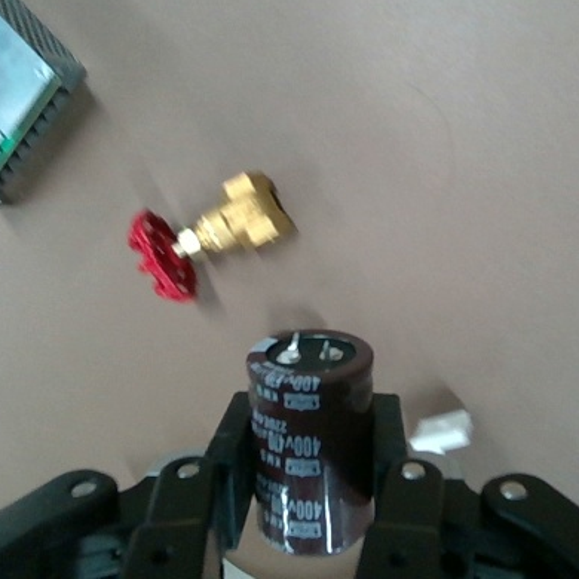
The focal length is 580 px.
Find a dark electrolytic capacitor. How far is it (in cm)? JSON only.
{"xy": [311, 374], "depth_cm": 12.5}
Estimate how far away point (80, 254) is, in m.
0.341
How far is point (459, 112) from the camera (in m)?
0.283
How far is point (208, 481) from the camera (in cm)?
11.4
